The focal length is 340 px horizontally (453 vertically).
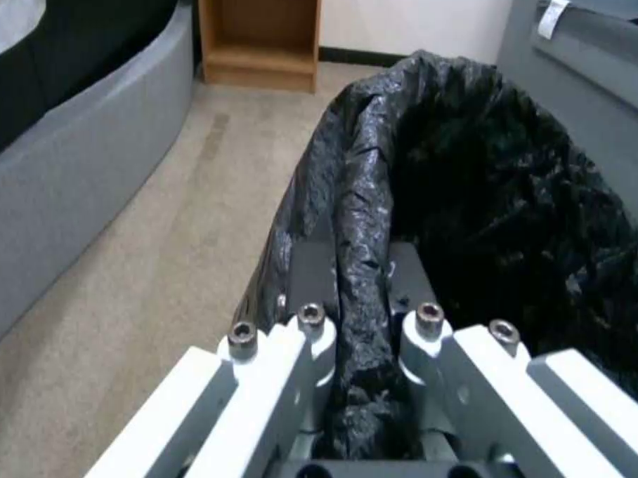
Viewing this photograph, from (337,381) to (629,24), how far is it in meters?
1.206

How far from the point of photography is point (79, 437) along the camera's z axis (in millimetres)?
419

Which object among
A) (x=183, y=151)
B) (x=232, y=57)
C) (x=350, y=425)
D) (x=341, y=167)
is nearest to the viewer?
(x=350, y=425)

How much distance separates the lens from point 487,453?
0.066 m

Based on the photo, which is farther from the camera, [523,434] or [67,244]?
[67,244]

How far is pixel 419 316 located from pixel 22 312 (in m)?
0.644

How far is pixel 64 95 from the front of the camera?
1.882 feet

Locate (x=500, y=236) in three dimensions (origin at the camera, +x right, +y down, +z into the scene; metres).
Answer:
(0.113, -0.001, 0.212)

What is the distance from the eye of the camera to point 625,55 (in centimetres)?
87.9

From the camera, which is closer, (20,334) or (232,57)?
(20,334)

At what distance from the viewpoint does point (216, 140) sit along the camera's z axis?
948 mm

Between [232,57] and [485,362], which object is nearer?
[485,362]

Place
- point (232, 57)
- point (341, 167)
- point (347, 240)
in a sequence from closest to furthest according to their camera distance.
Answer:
point (347, 240) < point (341, 167) < point (232, 57)

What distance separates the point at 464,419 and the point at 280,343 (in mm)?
41

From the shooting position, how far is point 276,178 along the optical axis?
851mm

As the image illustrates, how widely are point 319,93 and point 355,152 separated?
3.903 feet

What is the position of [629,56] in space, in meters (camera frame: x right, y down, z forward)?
(0.792, -0.350, 0.869)

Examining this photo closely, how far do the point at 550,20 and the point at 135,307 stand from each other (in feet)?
4.506

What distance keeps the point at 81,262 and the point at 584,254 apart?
70.9cm

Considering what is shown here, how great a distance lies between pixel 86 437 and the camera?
42.0cm

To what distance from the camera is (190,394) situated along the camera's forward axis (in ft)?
0.217

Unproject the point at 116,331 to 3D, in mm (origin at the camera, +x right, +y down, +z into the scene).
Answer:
(-312, 107, 522)

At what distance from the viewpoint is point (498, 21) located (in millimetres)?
1459
